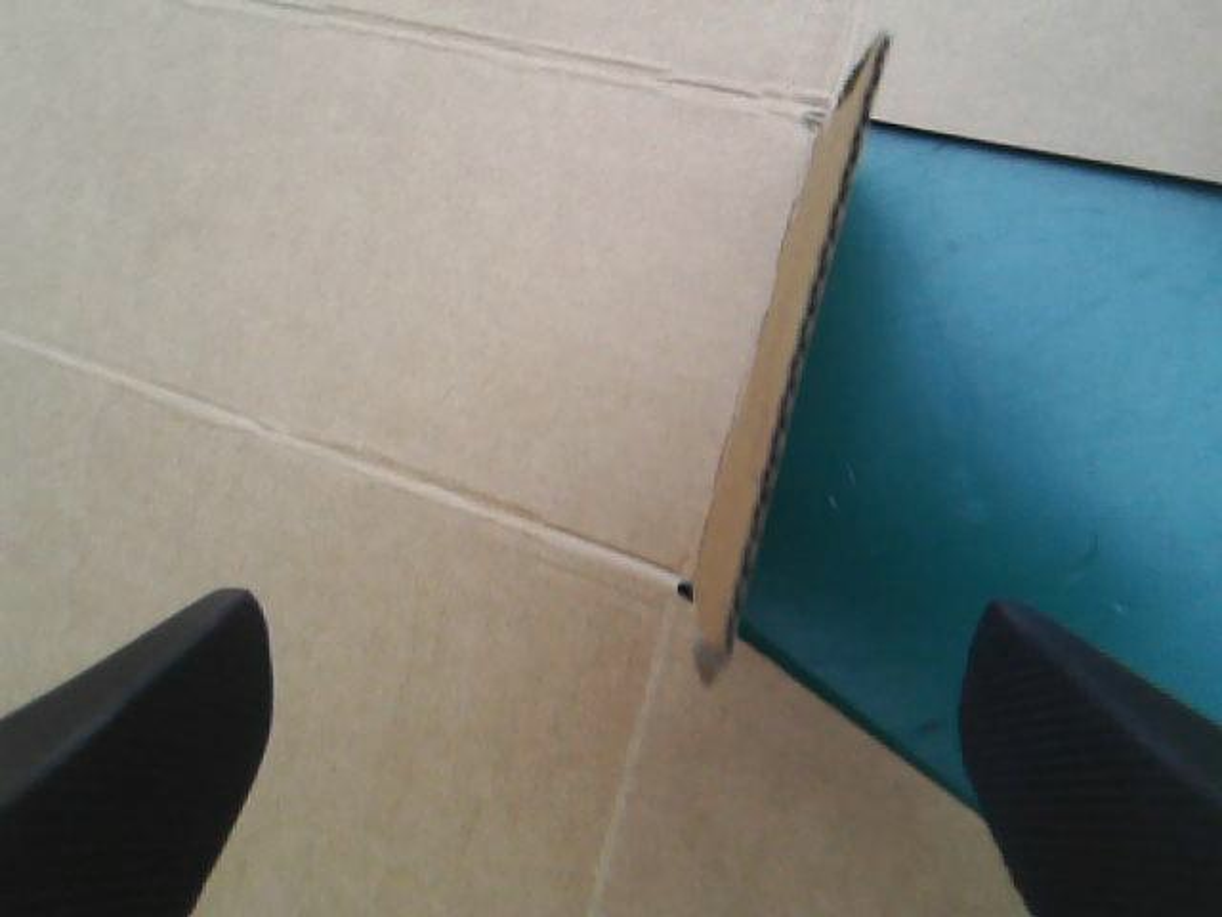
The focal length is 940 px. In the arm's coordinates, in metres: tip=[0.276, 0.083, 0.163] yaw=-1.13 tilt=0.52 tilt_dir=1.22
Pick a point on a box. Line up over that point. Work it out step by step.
Box: at (409, 306)
Where the gripper would land: (757, 570)
Gap right in the image ≈ -0.085 m
Gap up in the image ≈ 0.058 m
Image right, in the arm's axes = (cos(yaw), sin(yaw)) = (cos(-1.13), sin(-1.13)) = (0.427, -0.904)
Image up, in the arm's axes = (-sin(yaw), cos(yaw)) = (0.904, 0.427)
Move = gap right · image right + gap up · image up = -0.085 · (0.427, -0.904) + 0.058 · (0.904, 0.427) = (0.016, 0.102) m
Target = tip + move = (0.276, 0.083) + (0.016, 0.102) = (0.292, 0.185) m
Length of the move = √(0.016² + 0.102²) = 0.103 m
Already lined up (within 0.02 m)? 0.103 ≥ 0.02, so no
